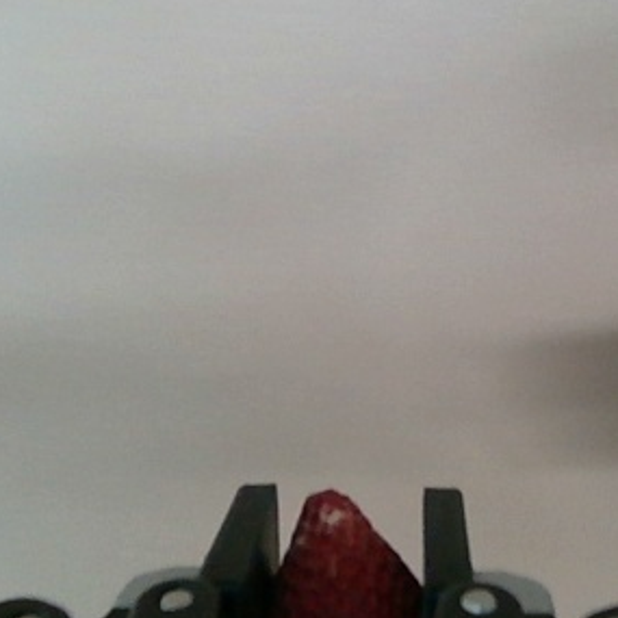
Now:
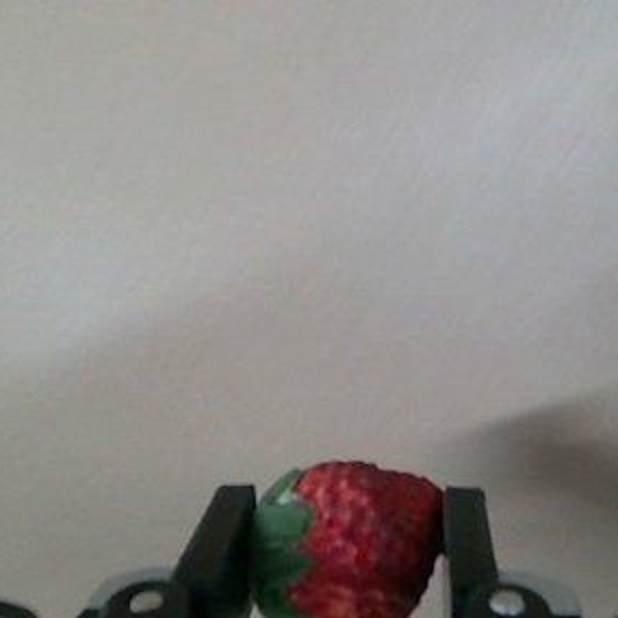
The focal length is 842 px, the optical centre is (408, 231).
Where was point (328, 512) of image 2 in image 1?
moved
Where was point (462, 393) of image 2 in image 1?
out of view
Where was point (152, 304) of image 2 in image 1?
out of view
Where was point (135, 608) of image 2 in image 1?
on the gripper
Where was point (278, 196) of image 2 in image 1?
out of view
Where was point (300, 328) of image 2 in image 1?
out of view
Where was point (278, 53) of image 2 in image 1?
out of view
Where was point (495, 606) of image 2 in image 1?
on the gripper
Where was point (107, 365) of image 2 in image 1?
out of view
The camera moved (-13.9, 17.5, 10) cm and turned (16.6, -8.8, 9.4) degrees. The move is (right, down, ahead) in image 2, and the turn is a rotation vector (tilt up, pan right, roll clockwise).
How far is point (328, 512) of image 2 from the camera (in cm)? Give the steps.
In image 1: it moved, so can't triangulate
Depth ≈ 14.2 cm
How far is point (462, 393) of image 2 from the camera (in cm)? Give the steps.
In image 1: out of view, so can't triangulate
Depth ≈ 22.6 cm
